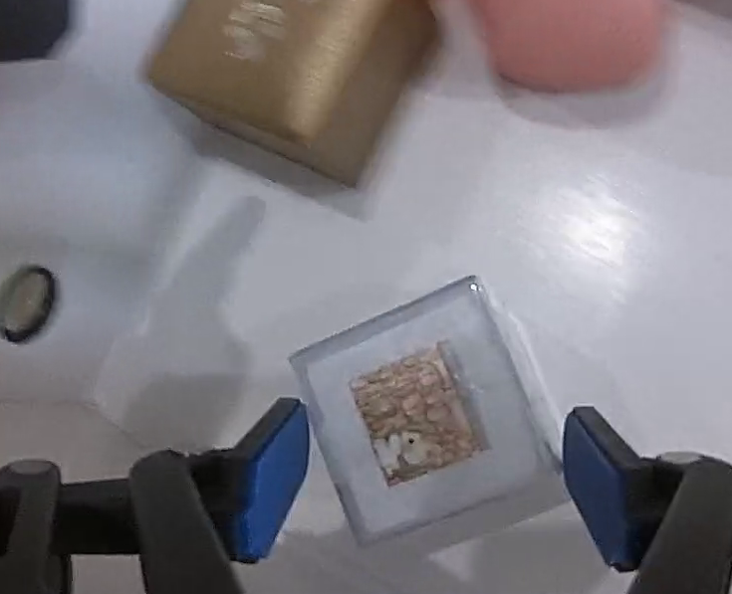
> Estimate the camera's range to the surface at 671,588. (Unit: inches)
It's roughly 2.5 in from the lens.
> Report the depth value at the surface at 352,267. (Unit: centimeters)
I'd say 21.2 cm.
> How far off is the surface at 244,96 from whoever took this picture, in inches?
Estimated at 7.3 in.
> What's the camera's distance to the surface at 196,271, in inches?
Around 9.0 in.
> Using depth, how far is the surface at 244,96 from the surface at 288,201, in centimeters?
Estimated: 4.4 cm.
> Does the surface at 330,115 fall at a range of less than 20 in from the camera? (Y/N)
Y.
